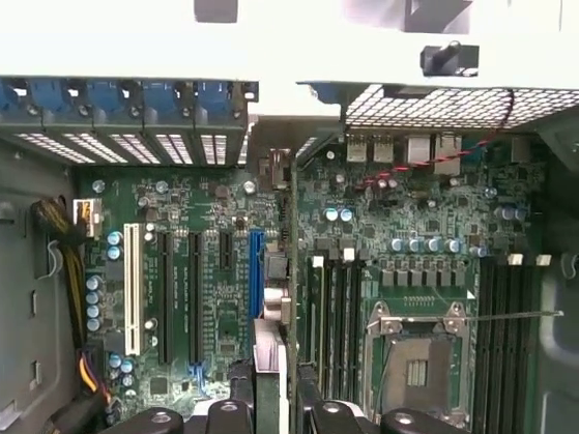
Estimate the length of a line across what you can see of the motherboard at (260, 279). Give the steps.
Real size ≈ 28.1 cm
Opposite edges: (87, 277), (493, 283)
Apparent size = √((493 - 87)² + (283 - 277)²) = 406 px
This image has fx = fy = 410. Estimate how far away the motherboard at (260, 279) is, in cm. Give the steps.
Distance from the camera = focal length × real size / apparent size = 410 × 28.1 / 406 = 28.4 cm
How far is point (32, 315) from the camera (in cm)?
21.6
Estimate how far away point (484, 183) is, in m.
0.284
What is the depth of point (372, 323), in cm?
28.4
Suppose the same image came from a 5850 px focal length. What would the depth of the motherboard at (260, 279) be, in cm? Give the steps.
Distance from the camera = focal length × real size / apparent size = 5850 × 28.1 / 406 = 404.9 cm
